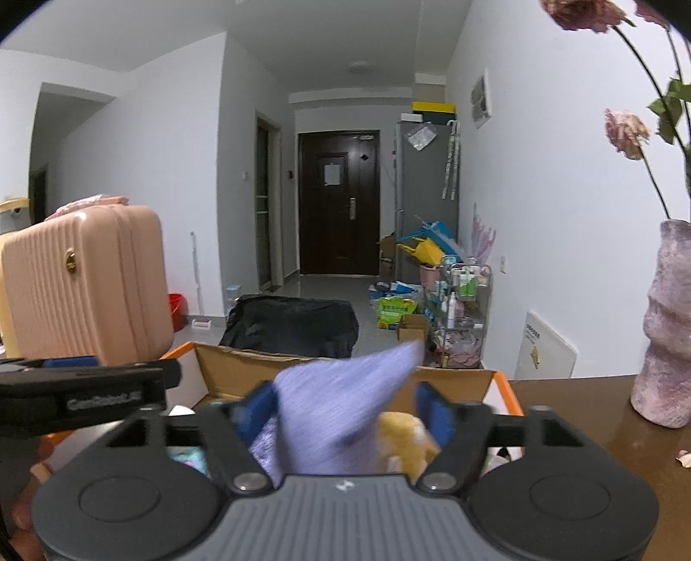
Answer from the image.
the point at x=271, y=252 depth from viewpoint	3.84 m
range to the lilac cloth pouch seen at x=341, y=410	0.11 m
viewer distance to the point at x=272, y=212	3.73 m
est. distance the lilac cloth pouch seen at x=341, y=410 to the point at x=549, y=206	1.21 m
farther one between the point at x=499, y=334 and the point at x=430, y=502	the point at x=499, y=334
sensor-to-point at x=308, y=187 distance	4.35 m
